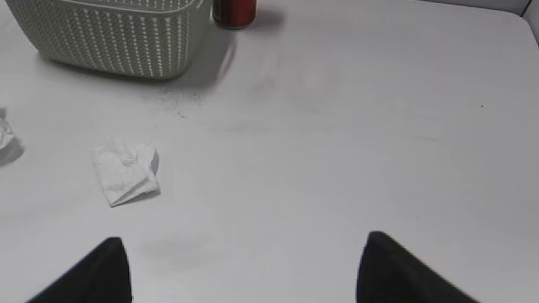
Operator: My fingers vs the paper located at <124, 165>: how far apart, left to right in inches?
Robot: 4.2 inches to the left
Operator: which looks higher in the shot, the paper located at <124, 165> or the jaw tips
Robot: the paper located at <124, 165>
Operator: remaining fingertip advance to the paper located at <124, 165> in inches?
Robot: 10.7 inches
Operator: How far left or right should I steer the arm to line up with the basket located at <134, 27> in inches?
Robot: 3.8 inches to the left
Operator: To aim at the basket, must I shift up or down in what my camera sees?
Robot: up
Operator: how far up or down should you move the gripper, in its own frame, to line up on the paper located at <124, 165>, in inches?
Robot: 3.2 inches down
